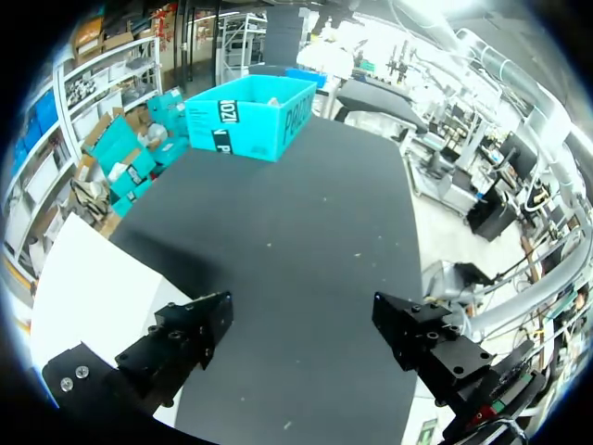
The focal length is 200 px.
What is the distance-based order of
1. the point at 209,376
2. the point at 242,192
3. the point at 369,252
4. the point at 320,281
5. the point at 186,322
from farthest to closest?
the point at 242,192 > the point at 369,252 > the point at 320,281 > the point at 209,376 > the point at 186,322

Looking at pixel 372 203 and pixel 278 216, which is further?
pixel 372 203

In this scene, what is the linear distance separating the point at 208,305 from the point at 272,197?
0.35m

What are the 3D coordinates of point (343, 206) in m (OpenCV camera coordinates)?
(0.092, -0.048, 0.429)

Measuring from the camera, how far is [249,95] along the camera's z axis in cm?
65.6

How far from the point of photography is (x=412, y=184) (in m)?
1.80

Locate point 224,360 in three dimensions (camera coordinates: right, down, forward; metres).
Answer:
(-0.112, 0.190, 0.219)

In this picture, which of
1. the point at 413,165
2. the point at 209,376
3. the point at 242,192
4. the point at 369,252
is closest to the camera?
the point at 209,376

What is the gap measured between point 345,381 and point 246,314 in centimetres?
18.3

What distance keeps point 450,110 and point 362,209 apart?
12.132 feet

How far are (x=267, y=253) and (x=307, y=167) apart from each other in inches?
10.57

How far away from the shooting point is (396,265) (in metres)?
0.35

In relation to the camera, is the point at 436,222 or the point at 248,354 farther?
the point at 436,222

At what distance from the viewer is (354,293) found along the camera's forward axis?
31.2 centimetres

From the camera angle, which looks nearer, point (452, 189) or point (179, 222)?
point (179, 222)

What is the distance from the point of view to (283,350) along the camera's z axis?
243 millimetres

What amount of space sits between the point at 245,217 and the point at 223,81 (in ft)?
12.05

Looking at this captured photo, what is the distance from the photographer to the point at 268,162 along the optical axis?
1.595 feet

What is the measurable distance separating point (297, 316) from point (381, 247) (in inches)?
8.48

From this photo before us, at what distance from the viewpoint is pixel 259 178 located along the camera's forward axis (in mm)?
447

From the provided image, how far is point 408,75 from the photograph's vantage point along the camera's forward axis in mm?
2587

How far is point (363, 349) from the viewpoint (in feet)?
0.83

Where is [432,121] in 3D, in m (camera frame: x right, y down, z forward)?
(2.308, -1.879, 2.531)
